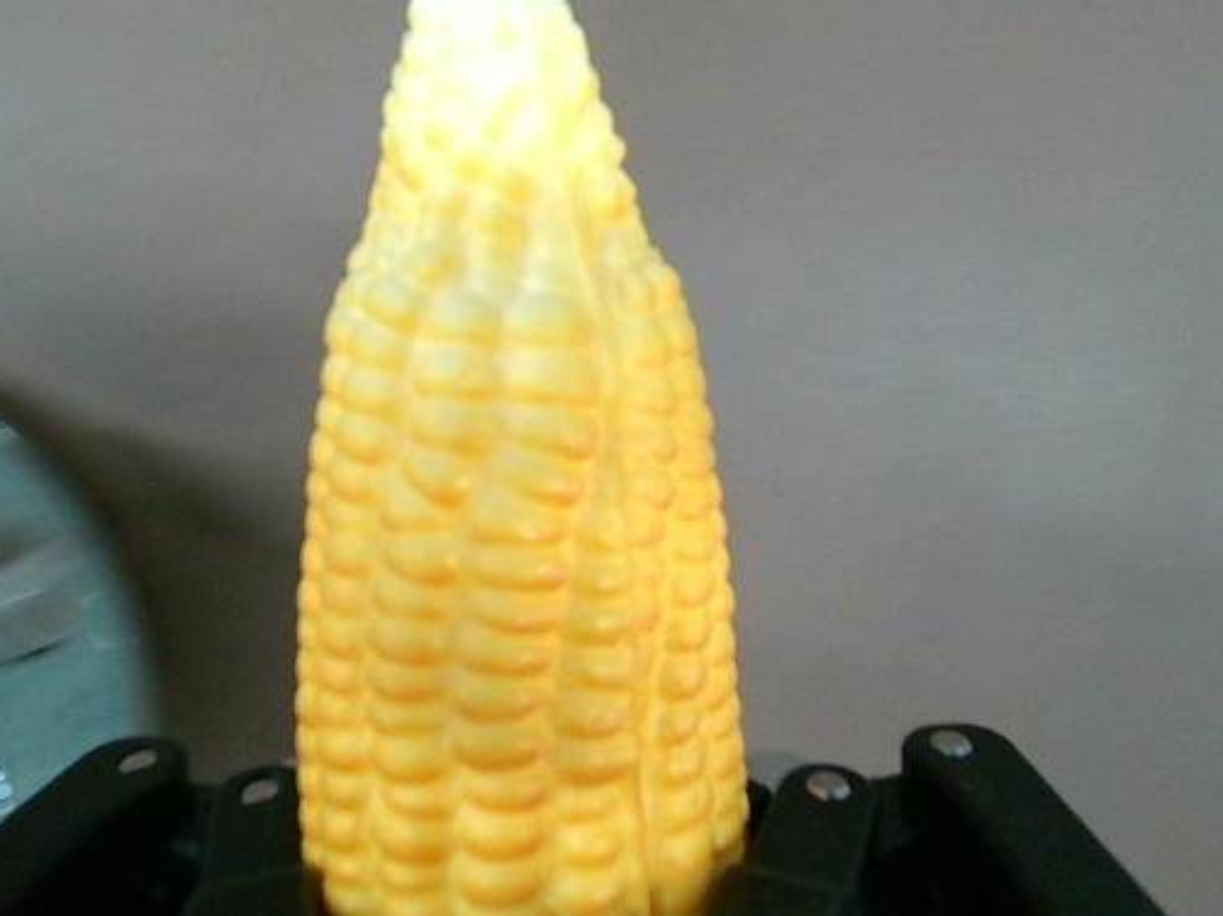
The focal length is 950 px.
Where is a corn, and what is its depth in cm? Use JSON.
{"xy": [520, 741], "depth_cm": 8.2}
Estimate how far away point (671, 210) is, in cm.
33.2
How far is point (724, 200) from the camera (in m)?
0.333
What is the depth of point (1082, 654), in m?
0.345
